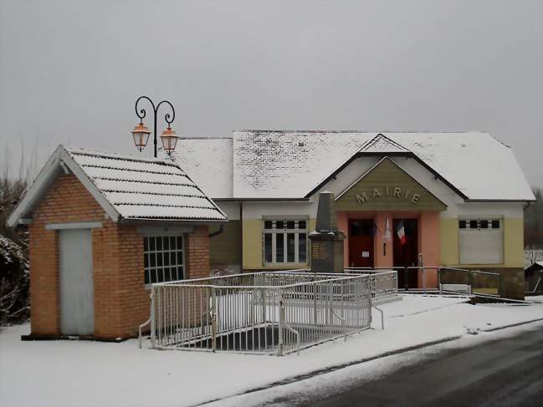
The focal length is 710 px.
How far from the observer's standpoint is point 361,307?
51.5 ft

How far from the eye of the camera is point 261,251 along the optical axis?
29.3m

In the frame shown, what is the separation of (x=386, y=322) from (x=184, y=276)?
5190 mm

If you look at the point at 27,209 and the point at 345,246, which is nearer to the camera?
the point at 27,209

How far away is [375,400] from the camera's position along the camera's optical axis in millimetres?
9734

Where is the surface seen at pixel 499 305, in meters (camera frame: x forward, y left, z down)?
(27.42, -8.80, 3.93)

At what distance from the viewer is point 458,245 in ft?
97.3

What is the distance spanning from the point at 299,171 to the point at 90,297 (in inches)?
661

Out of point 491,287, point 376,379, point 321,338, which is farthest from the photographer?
point 491,287

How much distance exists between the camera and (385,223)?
96.1ft

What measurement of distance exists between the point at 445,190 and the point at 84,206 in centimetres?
1850

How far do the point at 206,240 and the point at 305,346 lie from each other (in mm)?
4774

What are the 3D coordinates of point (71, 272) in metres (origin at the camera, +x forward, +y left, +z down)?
(15.46, 4.34, 1.49)

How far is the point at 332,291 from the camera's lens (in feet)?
48.1

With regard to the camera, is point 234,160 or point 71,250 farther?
point 234,160

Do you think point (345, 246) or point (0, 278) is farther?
point (345, 246)

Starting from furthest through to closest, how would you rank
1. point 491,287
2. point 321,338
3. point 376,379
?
1. point 491,287
2. point 321,338
3. point 376,379

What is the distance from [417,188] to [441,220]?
217 centimetres

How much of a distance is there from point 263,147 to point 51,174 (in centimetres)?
1747

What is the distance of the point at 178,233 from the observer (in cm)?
1666

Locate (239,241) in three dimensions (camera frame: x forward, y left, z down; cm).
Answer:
(2989, 133, 158)

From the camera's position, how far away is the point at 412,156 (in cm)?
2953

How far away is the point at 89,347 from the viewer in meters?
14.3
